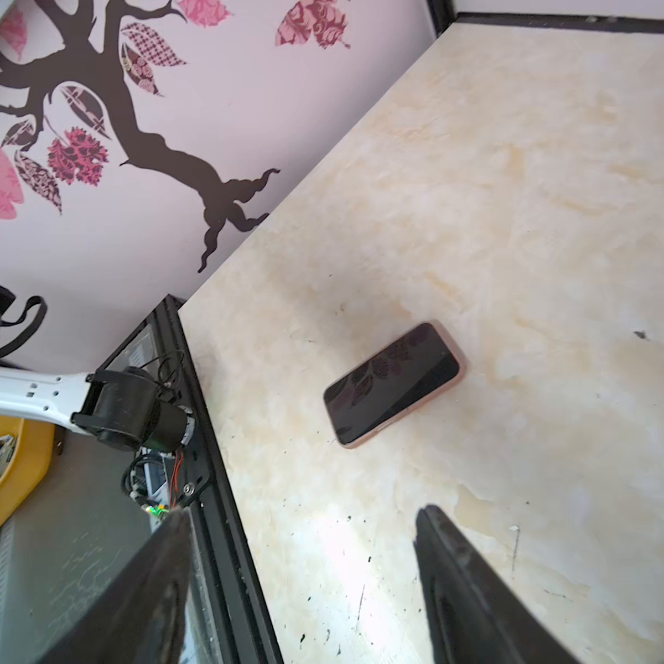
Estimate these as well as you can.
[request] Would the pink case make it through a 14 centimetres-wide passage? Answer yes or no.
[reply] Yes.
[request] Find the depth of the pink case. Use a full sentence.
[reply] The camera depth at the pink case is 39.4 centimetres.
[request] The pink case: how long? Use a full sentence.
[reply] Physically, the pink case is about 15.4 centimetres in length.
